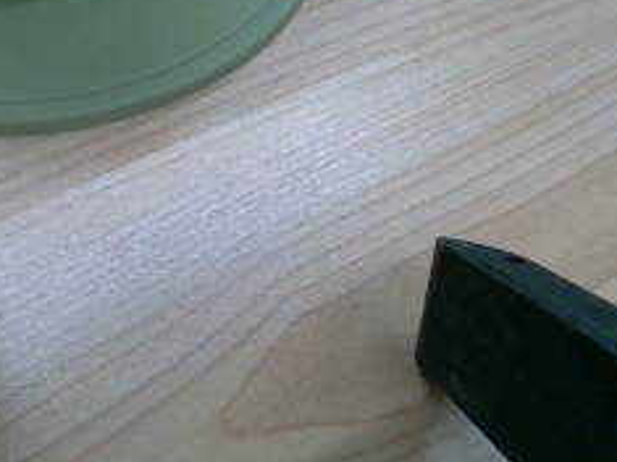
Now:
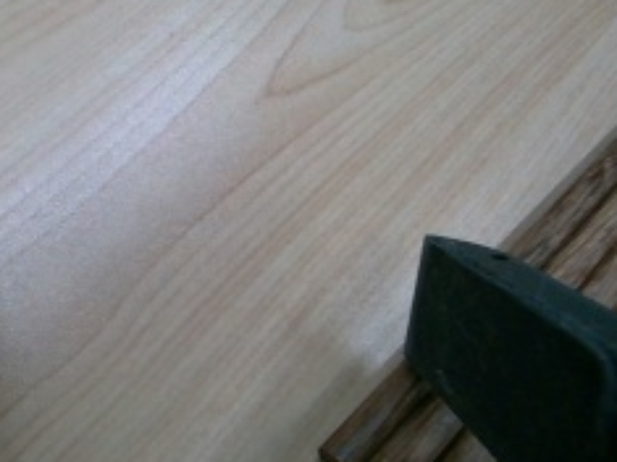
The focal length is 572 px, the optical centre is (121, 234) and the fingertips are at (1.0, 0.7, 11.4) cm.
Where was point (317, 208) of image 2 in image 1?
out of view
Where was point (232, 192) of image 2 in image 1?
out of view
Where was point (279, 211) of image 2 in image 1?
out of view
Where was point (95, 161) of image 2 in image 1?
[541, 164]
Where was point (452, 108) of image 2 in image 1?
out of view
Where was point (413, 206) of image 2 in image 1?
out of view
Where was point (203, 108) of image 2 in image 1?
out of view
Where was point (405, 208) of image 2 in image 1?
out of view
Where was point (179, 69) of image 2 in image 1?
out of view
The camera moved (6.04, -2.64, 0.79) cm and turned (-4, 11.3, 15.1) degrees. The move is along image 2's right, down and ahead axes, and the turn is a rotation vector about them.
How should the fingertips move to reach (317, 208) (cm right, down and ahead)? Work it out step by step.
Match in image 1: out of view, so can't triangulate
Depth by eye ≈ 12.0 cm
Right of the camera = (x − centre x) × depth / focal length = (317 − 121) × 12.0 / 572 = 4.1 cm
Down from the camera = (y − centre y) × depth / focal length = (208 − 234) × 12.0 / 572 = -0.5 cm
From the fingertips = (right, down, depth) − fingertips = (4.1, -0.5, 12.0) − (1.0, 0.7, 11.4) = (3.1, -1.2, 0.6) cm
Between the fingers? maybe
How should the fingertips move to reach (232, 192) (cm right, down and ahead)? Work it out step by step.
Match in image 1: out of view, so can't triangulate
Depth by eye ≈ 12.0 cm
Right of the camera = (x − centre x) × depth / focal length = (232 − 121) × 12.0 / 572 = 2.3 cm
Down from the camera = (y − centre y) × depth / focal length = (192 − 234) × 12.0 / 572 = -0.9 cm
From the fingertips = (right, down, depth) − fingertips = (2.3, -0.9, 12.0) − (1.0, 0.7, 11.4) = (1.3, -1.6, 0.6) cm
Between the fingers? maybe
